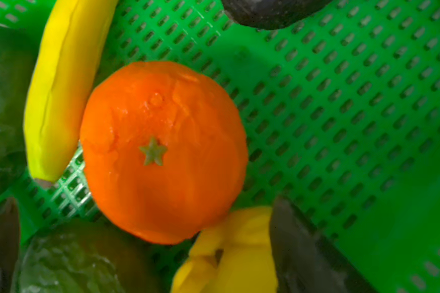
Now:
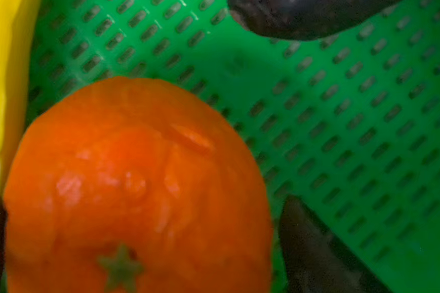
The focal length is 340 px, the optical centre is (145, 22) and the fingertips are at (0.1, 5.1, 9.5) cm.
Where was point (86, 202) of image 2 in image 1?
[130, 115]
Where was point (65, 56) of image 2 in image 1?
[124, 56]
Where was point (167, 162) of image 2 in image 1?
[173, 88]
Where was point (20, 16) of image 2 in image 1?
[85, 16]
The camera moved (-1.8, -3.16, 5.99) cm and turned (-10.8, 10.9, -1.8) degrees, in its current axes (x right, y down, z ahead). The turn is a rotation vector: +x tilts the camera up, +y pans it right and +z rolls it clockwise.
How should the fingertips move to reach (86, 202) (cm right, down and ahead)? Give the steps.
Match in image 1: (130, 115)
Lens distortion: small
Without the rotation = (130, 115) rotated by (10.8, -10.9, 1.8) degrees = (63, 49)
Parallax in y = 49 − 202 = -153 px
Pixels from centre = 49 − 22 = 27 px
Depth = (focal length × move down − pixels from centre × move ahead) / parallax = (340 × (-3.16) − 27 × 5.99) / (-153) = (-1074.4 − 161.73) / (-153) = -1236.13 / (-153) = 8.1 cm
Right of the camera ≈ -1.4 cm
Down from the camera ≈ 4.0 cm
From the fingertips = (right, down, depth) − fingertips = (-1.4, 4.0, 8.1) − (0.1, 5.1, 9.5) = (-1.5, -1.1, -1.4) cm
Between the fingers? maybe
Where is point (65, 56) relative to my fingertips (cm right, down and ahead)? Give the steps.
Match in image 1: (124, 56)
Lens distortion: small
Without the rotation = (124, 56) rotated by (10.8, -10.9, 1.8) degrees = (57, -10)
Parallax in y = -10 − 56 = -66 px
Pixels from centre = -10 − 22 = -32 px
Depth = (focal length × move down − pixels from centre × move ahead) / parallax = (340 × (-3.16) − (-32) × 5.99) / (-66) = (-1074.4 − (-191.68)) / (-66) = -882.72 / (-66) = 13.4 cm
Right of the camera = (x − centre x) × depth / focal length = (65 − 145) × 13.4 / 340 = -3.2 cm
Down from the camera = (y − centre y) × depth / focal length = (56 − 22) × 13.4 / 340 = 1.3 cm
From the fingertips = (right, down, depth) − fingertips = (-3.2, 1.3, 13.4) − (0.1, 5.1, 9.5) = (-3.3, -3.8, 3.9) cm
Between the fingers? no
